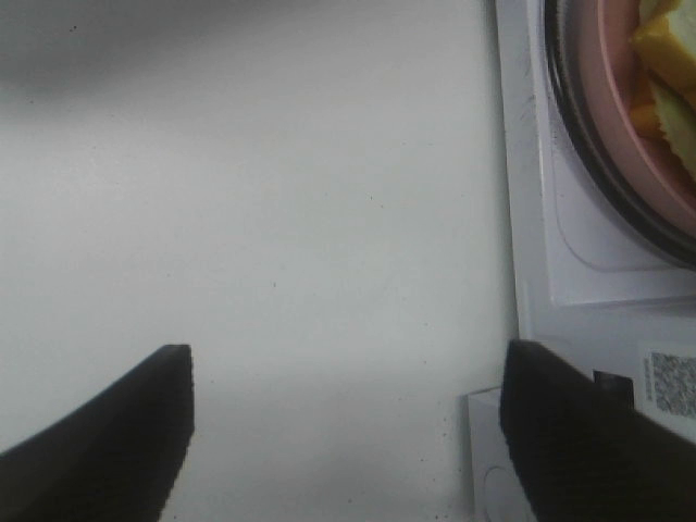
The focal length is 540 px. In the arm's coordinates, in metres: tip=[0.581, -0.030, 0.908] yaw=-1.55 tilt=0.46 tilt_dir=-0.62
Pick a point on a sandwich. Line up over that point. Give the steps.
Sandwich: pixel (665, 44)
Spot straight below the gripper: (249, 301)
Offset right in the picture ~ 0.177 m
Offset up in the picture ~ 0.122 m
Picture right, in the arm's axes = (cos(yaw), sin(yaw)) = (cos(-1.55), sin(-1.55)) = (0.021, -1.000)
Picture up, in the arm's axes = (-sin(yaw), cos(yaw)) = (1.000, 0.021)
Move = offset right * picture right + offset up * picture up = 0.177 * (0.021, -1.000) + 0.122 * (1.000, 0.021) = (0.126, -0.174) m
Goal = tip + move = (0.581, -0.030) + (0.126, -0.174) = (0.707, -0.204) m
Length of the move = sqrt(0.126**2 + (-0.174)**2) = 0.215 m
Lined up before the move (within 0.02 m)? 0.215 >= 0.02, so no
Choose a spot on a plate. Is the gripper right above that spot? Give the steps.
Plate: pixel (620, 110)
Spot straight below the gripper: (249, 301)
Offset right in the picture ~ 0.162 m
Offset up in the picture ~ 0.094 m
Picture right, in the arm's axes = (cos(yaw), sin(yaw)) = (cos(-1.55), sin(-1.55)) = (0.021, -1.000)
Picture up, in the arm's axes = (-sin(yaw), cos(yaw)) = (1.000, 0.021)
Move = offset right * picture right + offset up * picture up = 0.162 * (0.021, -1.000) + 0.094 * (1.000, 0.021) = (0.097, -0.160) m
Goal = tip + move = (0.581, -0.030) + (0.097, -0.160) = (0.678, -0.190) m
Length of the move = sqrt(0.097**2 + (-0.160)**2) = 0.187 m
Lined up (within 0.02 m)? 0.187 >= 0.02, so no
